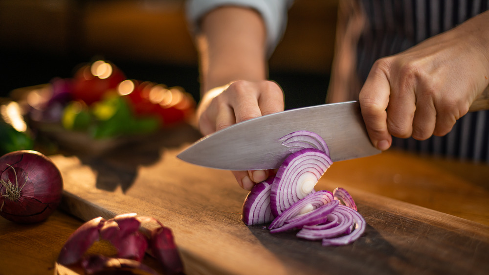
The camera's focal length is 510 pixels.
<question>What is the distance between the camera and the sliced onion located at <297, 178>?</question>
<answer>It's roughly 0.47 meters from the lens.</answer>
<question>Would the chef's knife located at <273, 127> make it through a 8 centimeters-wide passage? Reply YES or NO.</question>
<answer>YES.</answer>
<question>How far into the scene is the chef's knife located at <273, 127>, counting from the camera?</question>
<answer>About 0.48 meters from the camera.</answer>
